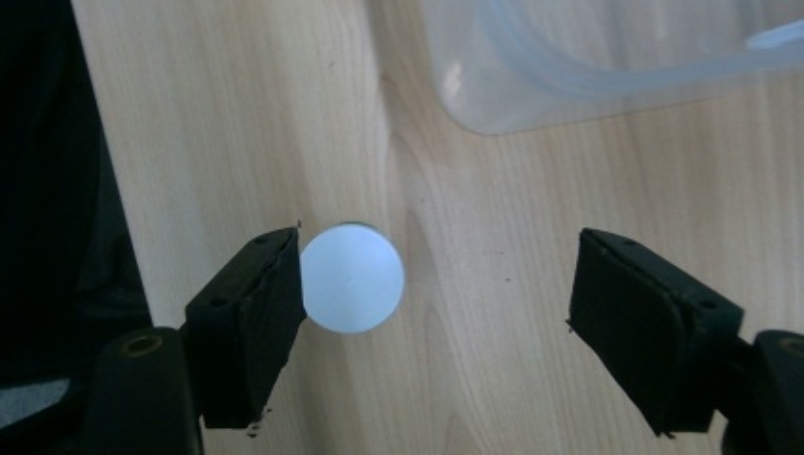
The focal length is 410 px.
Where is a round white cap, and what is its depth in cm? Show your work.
Location: (349, 279)
Edges: (352, 222), (352, 332)
Apparent size = 332 - 222 = 110 px
Physical size ≈ 4.1 cm
Depth = focal length × physical size / apparent size = 410 × 4.1 / 110 = 15.3 cm
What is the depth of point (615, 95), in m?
0.212
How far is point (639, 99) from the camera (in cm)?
21.3
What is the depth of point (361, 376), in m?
0.208
